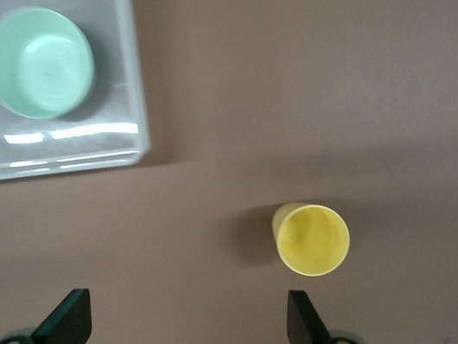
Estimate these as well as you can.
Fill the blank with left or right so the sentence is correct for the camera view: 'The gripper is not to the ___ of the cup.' right
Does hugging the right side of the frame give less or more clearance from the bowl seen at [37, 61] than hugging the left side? more
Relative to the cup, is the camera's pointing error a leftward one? yes
